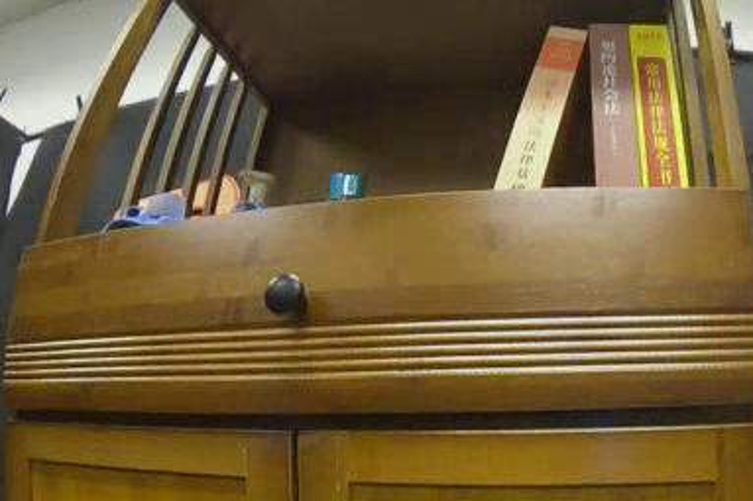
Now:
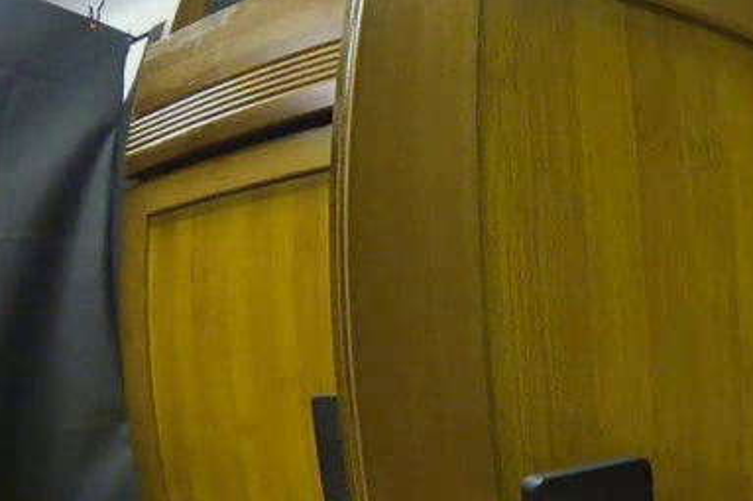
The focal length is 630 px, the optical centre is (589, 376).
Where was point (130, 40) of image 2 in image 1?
[23, 139]
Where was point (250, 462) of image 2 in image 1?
out of view
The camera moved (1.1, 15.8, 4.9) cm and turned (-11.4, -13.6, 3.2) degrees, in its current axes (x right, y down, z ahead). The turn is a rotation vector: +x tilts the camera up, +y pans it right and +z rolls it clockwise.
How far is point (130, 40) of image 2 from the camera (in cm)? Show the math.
Same point in image 1: (23, 139)
Lens distortion: too large to triangulate
Depth ≈ 83.0 cm
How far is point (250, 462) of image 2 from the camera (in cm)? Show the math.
Same point in image 1: out of view, so can't triangulate
Depth ≈ 39.1 cm
